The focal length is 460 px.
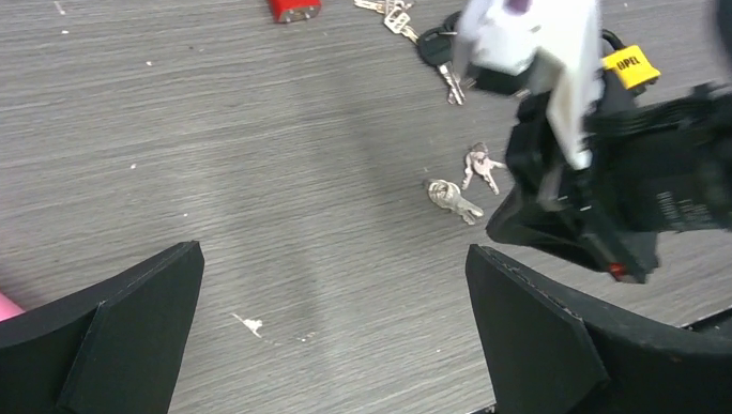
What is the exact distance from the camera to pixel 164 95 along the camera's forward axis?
0.994ft

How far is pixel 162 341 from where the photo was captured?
11.3 centimetres

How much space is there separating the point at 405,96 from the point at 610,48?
0.22 meters

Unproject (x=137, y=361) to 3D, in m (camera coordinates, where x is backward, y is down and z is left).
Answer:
(-0.100, 0.034, 0.050)

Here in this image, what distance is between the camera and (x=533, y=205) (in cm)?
23.4

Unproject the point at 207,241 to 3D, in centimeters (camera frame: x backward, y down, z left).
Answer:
(-29.5, 2.2, 10.3)

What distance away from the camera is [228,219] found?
30.2 cm

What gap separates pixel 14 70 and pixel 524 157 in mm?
308

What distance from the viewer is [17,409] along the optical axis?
62 millimetres

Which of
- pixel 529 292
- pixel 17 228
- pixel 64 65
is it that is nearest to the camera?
pixel 529 292

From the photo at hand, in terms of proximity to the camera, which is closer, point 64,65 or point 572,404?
point 572,404

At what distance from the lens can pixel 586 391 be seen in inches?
3.14

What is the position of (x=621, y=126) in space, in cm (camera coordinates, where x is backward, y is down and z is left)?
(-20.2, -3.5, -10.9)

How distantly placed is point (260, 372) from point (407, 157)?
0.597ft

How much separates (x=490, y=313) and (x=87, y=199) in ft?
0.85

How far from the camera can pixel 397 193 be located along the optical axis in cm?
34.2

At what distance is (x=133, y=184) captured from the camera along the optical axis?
288mm

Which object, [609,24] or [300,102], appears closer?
[300,102]

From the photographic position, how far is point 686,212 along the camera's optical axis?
0.19m

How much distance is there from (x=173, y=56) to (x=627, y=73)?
363 millimetres

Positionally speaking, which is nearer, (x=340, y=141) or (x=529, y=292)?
(x=529, y=292)

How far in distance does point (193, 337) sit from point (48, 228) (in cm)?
11.0

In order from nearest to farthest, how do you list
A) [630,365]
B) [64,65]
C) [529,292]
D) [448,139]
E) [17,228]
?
1. [630,365]
2. [529,292]
3. [17,228]
4. [64,65]
5. [448,139]
